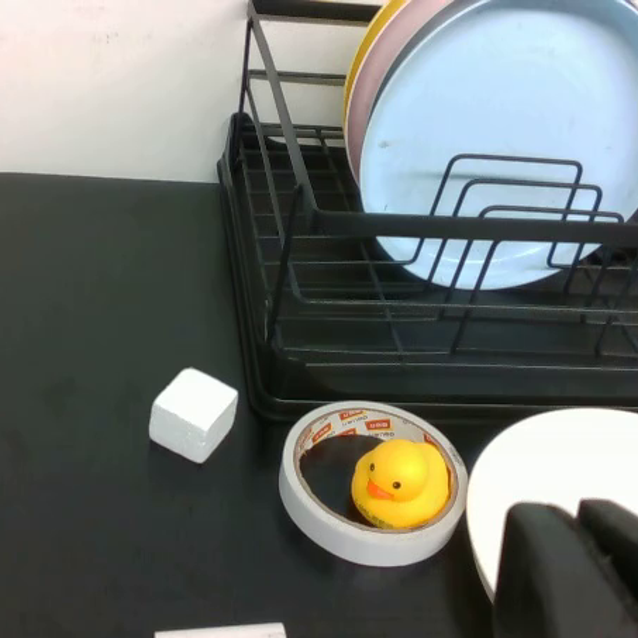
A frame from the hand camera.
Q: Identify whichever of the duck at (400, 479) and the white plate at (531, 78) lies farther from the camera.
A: the white plate
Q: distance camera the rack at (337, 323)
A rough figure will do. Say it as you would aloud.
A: fifty-five centimetres
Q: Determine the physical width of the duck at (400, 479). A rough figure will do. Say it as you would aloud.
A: five centimetres
